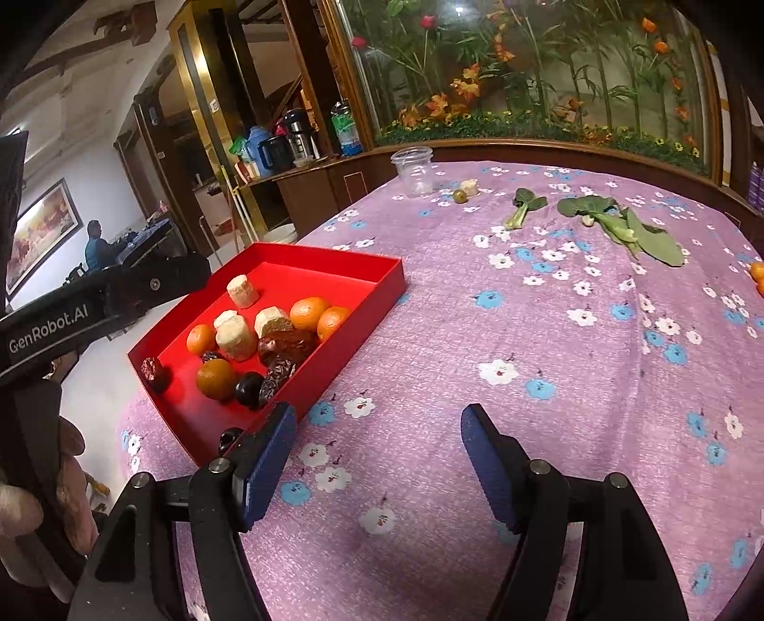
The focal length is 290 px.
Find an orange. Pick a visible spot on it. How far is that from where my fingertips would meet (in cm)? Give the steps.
Where the fingertips would meet: pixel (379, 410), depth ≈ 12.9 cm
Orange: pixel (333, 315), depth ≈ 22.5 cm
Ahead = object depth - fingertip depth = 22.5 - 12.9 = 9.6 cm
Right of the fingertips ≈ -3.6 cm
Down from the fingertips ≈ -4.7 cm
Distance = sqrt(ahead^2 + right^2 + down^2) = sqrt(9.6^2 + (-3.6)^2 + (-4.7)^2) = 11.3 cm
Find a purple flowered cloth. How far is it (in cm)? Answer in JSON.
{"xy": [611, 363], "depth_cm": 16.2}
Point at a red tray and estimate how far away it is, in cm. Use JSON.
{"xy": [356, 283], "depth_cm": 30.5}
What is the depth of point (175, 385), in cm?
24.5
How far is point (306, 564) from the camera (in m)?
0.12
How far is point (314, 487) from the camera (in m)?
0.16
